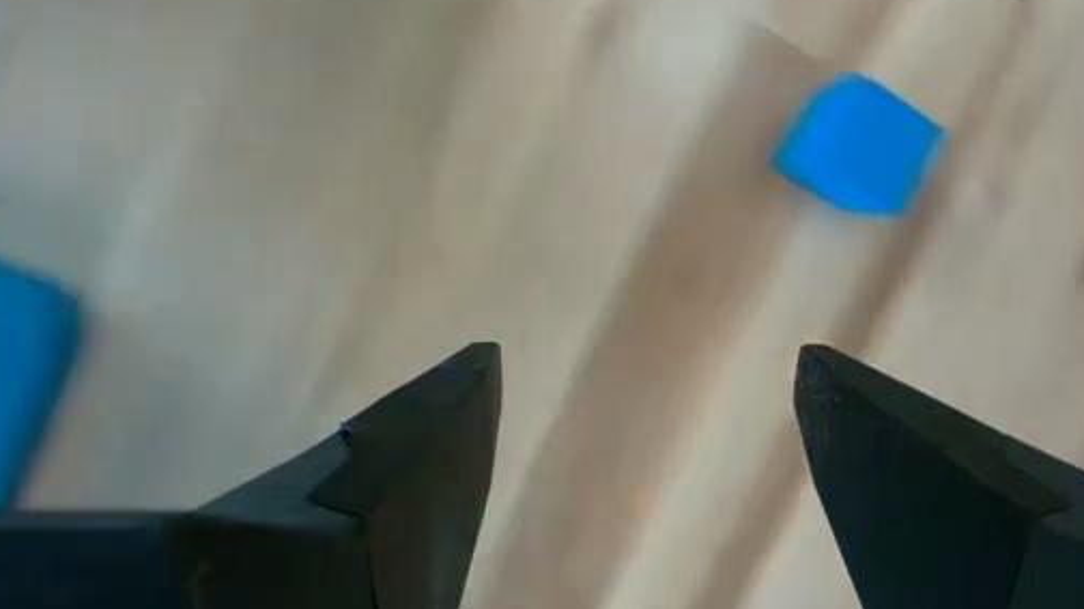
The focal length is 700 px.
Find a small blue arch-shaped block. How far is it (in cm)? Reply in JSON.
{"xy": [859, 147], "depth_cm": 19.6}
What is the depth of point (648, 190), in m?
0.218
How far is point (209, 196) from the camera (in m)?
0.204
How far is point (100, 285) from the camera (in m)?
0.202
